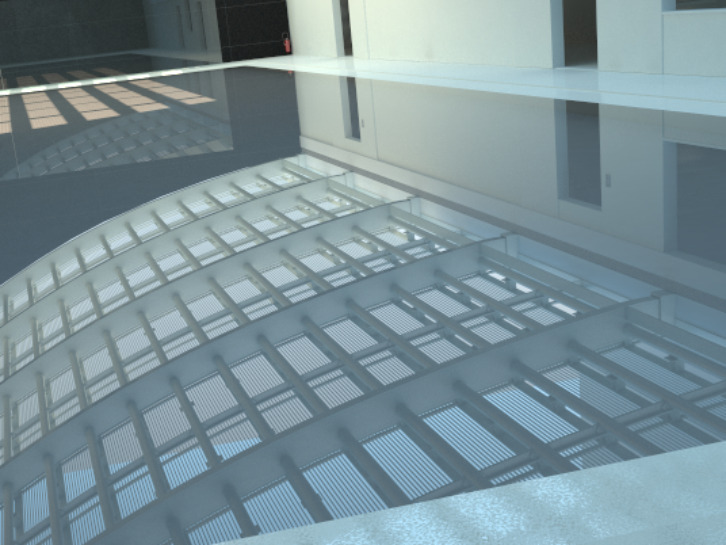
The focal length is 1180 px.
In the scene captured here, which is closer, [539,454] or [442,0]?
[539,454]

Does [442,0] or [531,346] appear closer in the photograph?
[531,346]

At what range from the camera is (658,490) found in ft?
12.2

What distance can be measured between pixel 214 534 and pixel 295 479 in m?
0.48

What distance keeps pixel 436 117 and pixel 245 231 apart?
7396 mm

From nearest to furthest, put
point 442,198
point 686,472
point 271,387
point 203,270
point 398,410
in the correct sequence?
point 686,472, point 398,410, point 271,387, point 203,270, point 442,198

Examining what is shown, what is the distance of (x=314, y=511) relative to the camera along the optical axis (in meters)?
3.82

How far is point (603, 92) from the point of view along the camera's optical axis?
1666 centimetres

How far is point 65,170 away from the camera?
47.5ft

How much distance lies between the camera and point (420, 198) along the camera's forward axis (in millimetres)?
9761

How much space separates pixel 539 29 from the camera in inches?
876

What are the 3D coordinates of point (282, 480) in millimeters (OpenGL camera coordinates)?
(-285, -735, -4116)

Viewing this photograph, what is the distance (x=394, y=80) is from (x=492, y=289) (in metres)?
17.7

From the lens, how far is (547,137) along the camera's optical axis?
1276 cm

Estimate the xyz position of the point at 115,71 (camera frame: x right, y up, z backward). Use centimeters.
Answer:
(-796, 639, -3861)

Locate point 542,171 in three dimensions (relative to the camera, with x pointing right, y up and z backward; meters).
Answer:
(1.55, 0.86, -10.52)

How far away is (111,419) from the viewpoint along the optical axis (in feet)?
16.3

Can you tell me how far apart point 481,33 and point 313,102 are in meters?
5.75

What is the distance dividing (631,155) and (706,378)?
6.41 meters

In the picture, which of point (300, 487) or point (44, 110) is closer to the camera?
point (300, 487)

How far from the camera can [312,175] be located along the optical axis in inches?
463

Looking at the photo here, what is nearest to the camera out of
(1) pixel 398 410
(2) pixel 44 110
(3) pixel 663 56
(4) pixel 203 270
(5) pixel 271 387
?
(1) pixel 398 410

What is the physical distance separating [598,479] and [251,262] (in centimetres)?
439
